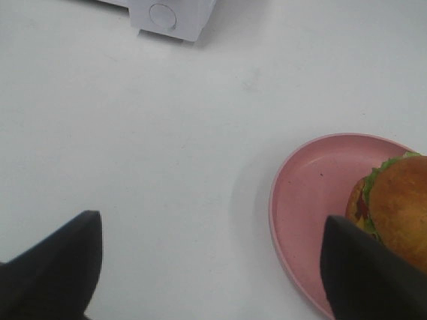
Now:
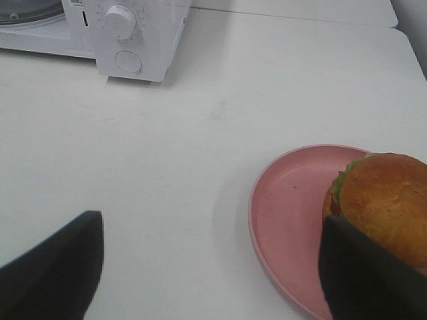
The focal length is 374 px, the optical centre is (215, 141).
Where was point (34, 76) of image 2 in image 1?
[64, 20]
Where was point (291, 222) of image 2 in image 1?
[312, 211]
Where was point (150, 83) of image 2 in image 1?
[182, 42]
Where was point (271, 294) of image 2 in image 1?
[281, 282]
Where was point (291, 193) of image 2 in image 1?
[316, 180]
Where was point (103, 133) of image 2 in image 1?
[129, 90]
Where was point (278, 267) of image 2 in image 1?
[293, 256]
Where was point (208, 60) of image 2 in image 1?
[247, 22]
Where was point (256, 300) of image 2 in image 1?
[266, 285]
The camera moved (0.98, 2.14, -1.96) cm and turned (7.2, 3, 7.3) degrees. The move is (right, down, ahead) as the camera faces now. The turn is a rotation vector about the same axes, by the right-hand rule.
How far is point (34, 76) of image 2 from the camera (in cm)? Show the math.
Same point in image 1: (64, 20)
Lens distortion: small
Corrected for the turn = (64, 20) rotated by (-7.2, -3, -7.3) degrees = (34, 89)
Shift in y = 89 − 76 = 13 px
Pixels from centre = 89 − 141 = -52 px
Depth = (focal length × move down − pixels from centre × move ahead) ÷ shift = (374 × 2.14 − (-52) × (-1.96)) ÷ 13 = (800.36 − 101.92) ÷ 13 = 698.44 ÷ 13 = 53.7 cm
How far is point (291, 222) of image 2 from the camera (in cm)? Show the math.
Same point in image 1: (312, 211)
Lens distortion: small
Corrected for the turn = (312, 211) rotated by (-7.2, -3, -7.3) degrees = (305, 248)
Shift in y = 248 − 222 = 26 px
Pixels from centre = 248 − 141 = 107 px
Depth = (focal length × move down − pixels from centre × move ahead) ÷ shift = (374 × 2.14 − 107 × (-1.96)) ÷ 26 = (800.36 − (-209.72)) ÷ 26 = 1010.08 ÷ 26 = 38.8 cm
